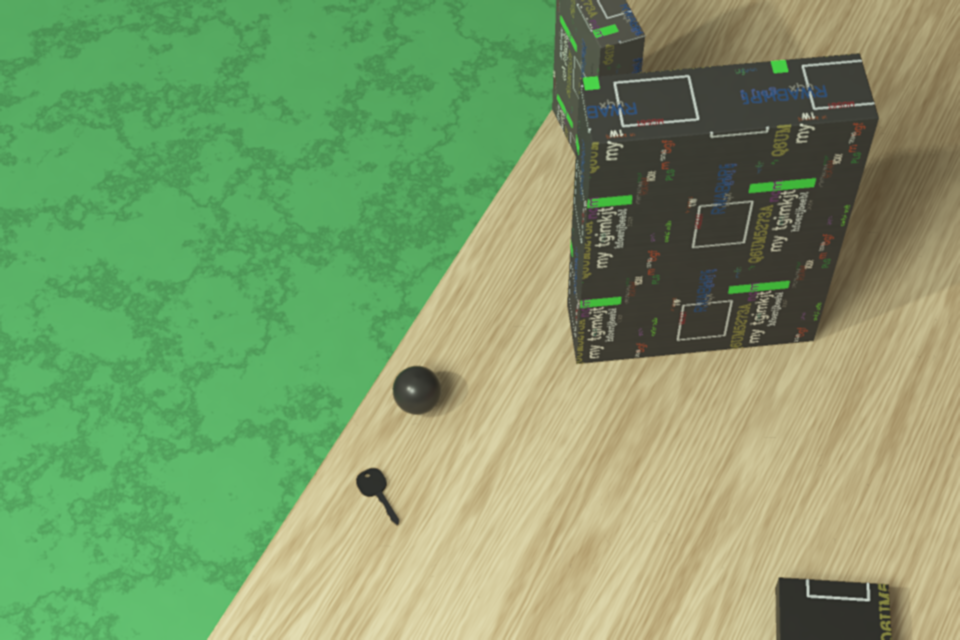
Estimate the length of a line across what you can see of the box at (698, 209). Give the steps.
Real span ≈ 20.8 cm
Opposite edges: (572, 221), (855, 196)
Span in pixels = √((855 - 572)² + (221 - 196)²) = 284 px
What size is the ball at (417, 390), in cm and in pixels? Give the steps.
Real span ≈ 3.9 cm
Opposite edges: (417, 365), (417, 414)
Span in pixels = 414 - 365 = 49 px
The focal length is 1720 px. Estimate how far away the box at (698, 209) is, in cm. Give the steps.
Distance = focal length · real span / span in pixels = 1720 · 20.8 / 284 = 126.0 cm
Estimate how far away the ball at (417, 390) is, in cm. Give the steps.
Distance = focal length · real span / span in pixels = 1720 · 3.9 / 49 = 136.9 cm
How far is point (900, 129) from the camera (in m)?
1.538
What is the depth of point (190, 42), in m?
2.498
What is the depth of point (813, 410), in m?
1.386
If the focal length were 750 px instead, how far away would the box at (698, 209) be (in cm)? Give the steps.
Distance = focal length · real span / span in pixels = 750 · 20.8 / 284 = 54.9 cm
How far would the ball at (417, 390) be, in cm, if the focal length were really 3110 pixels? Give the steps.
Distance = focal length · real span / span in pixels = 3110 · 3.9 / 49 = 247.5 cm
